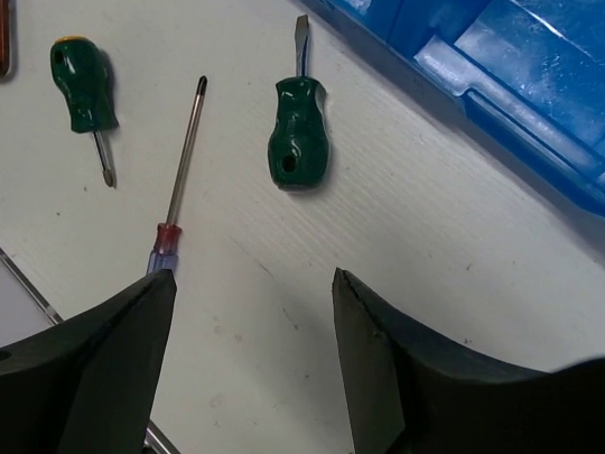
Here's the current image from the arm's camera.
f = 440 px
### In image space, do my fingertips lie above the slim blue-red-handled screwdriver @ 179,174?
Nope.

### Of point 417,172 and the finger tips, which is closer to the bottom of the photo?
The finger tips.

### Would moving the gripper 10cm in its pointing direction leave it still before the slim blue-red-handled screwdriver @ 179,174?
Yep.

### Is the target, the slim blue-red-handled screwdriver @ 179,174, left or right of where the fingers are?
left

